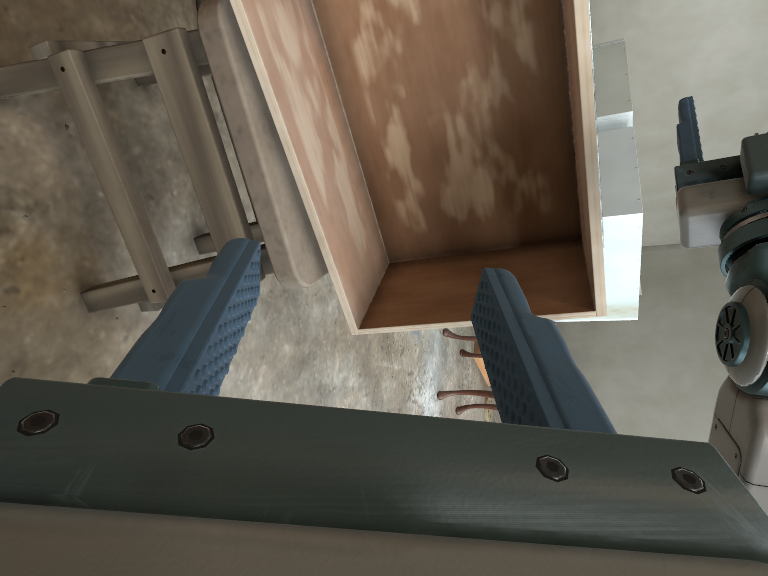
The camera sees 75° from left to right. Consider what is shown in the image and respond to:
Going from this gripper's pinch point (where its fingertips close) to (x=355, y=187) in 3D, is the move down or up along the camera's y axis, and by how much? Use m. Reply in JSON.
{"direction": "up", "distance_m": 0.145}

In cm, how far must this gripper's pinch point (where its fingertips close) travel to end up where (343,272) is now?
49.8

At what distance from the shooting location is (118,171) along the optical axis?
62.3 centimetres

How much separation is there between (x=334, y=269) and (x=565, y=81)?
1.234ft

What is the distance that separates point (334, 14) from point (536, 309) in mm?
461

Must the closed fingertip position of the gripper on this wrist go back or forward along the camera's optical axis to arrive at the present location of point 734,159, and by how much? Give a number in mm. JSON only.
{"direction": "forward", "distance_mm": 190}

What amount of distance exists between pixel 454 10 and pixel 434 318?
38.6 cm

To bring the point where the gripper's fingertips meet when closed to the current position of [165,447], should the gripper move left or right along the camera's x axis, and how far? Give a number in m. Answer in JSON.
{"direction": "left", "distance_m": 0.024}

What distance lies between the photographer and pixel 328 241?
2.052 feet

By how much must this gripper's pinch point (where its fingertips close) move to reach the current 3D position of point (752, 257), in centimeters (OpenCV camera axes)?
(23.5, -1.7, 14.7)

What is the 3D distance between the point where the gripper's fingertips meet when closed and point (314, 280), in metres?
0.487

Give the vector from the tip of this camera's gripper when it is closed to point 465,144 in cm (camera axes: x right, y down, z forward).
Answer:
(11.9, -19.9, 53.5)

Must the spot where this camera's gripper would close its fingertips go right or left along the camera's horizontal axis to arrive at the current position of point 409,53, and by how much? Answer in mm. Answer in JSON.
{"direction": "right", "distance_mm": 38}

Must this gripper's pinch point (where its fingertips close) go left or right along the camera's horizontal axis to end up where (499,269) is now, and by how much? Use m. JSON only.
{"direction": "right", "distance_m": 0.042}

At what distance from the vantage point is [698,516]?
68mm

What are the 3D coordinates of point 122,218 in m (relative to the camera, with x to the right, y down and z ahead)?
(-0.341, -0.091, 0.649)

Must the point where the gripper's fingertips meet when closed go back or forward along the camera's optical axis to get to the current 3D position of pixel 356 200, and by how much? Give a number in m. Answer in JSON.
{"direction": "forward", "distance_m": 0.564}

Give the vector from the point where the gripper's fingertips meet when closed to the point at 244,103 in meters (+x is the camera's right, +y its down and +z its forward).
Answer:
(-0.146, -0.196, 0.373)

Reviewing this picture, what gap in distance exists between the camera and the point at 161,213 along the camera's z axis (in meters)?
0.908

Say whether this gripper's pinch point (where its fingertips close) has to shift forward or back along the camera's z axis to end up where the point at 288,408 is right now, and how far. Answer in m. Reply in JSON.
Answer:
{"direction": "back", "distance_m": 0.089}
